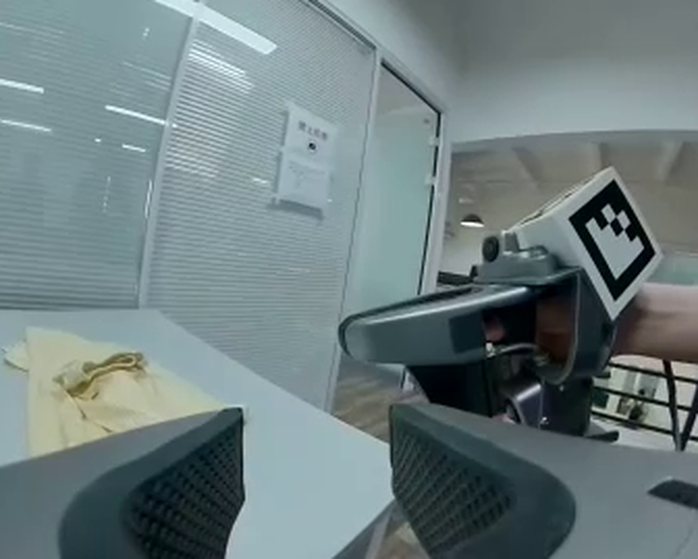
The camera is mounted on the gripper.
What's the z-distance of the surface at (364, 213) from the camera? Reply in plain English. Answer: The surface at (364, 213) sits about 1.806 m away.
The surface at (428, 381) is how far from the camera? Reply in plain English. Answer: 0.185 m or so.
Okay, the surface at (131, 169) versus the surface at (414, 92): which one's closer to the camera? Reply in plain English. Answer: Going with the surface at (131, 169).
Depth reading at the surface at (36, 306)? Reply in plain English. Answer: 0.729 m.
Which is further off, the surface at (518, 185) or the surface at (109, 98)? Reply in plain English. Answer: The surface at (518, 185) is further.
